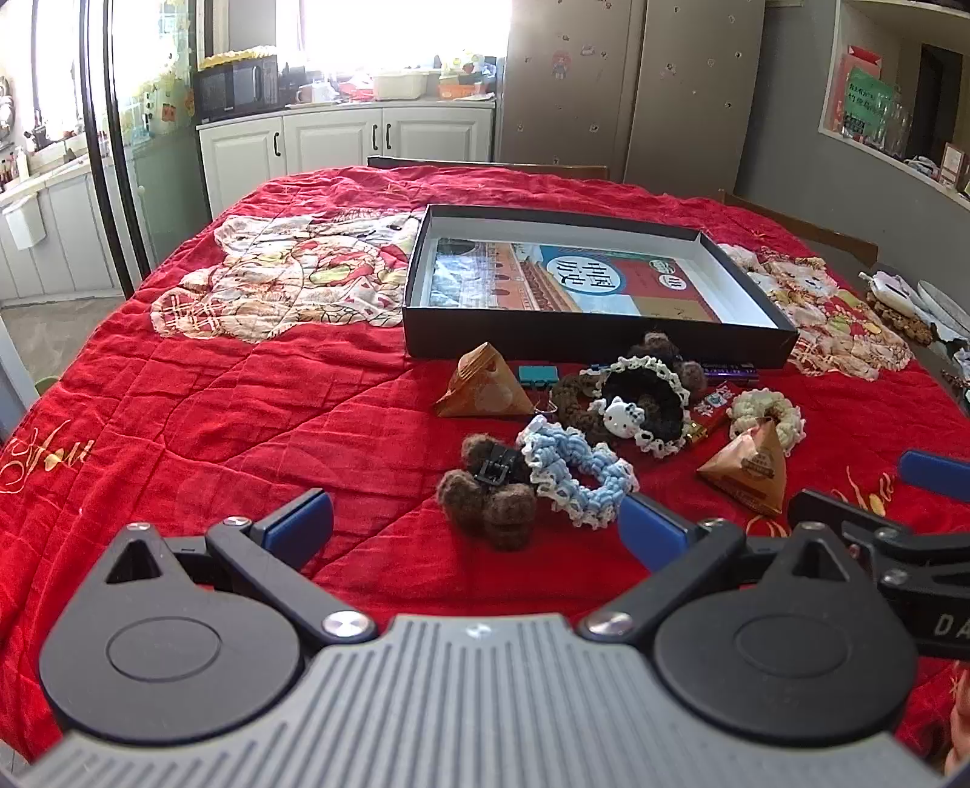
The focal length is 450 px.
* **distance between the fuzzy brown hair clip @ x=490, y=499 and the box @ x=547, y=285 (millimeters):** 249
* **the fuzzy brown hair clip @ x=490, y=499 width, estimated (millimeters):** 43
* **nearer of the fuzzy brown hair clip @ x=490, y=499 and the box @ x=547, y=285:** fuzzy brown hair clip
